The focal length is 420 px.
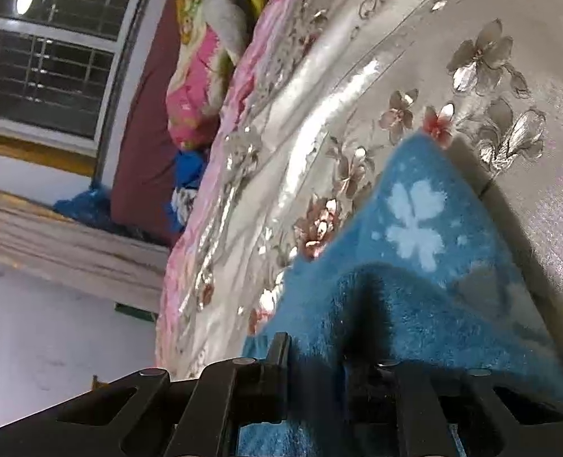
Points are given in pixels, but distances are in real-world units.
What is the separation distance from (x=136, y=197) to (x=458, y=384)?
90.50 inches

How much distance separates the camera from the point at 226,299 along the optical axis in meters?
0.563

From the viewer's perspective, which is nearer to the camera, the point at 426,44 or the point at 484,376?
the point at 484,376

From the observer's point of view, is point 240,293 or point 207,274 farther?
point 207,274

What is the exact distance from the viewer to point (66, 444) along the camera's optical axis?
0.186ft

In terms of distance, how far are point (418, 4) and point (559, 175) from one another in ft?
0.679

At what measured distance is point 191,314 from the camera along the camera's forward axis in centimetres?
77.3

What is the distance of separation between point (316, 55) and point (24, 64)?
231.7 centimetres

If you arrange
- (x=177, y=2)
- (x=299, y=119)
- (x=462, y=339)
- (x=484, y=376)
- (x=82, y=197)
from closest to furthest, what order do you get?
(x=484, y=376)
(x=462, y=339)
(x=299, y=119)
(x=177, y=2)
(x=82, y=197)

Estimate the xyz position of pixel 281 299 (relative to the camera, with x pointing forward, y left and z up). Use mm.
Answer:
(358, 0, -61)

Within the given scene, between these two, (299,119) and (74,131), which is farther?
(74,131)

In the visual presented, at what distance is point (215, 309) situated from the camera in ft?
2.009

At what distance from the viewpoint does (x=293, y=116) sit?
45.7 cm

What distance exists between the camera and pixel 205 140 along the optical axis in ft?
5.529

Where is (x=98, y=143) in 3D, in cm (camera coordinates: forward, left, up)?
(221.3, 104.5, 48.4)

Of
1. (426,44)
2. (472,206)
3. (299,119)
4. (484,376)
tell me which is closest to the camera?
(484,376)

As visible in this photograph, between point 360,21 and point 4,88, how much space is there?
250.6 cm

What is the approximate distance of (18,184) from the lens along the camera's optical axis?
2189mm

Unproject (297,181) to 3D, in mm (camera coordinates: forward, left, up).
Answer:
(402, -15, 45)

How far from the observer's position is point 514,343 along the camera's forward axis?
0.100 metres

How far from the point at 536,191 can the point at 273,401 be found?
5.31 inches

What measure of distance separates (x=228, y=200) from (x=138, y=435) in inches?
23.68

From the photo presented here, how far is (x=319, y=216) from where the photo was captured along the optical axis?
1.143 ft
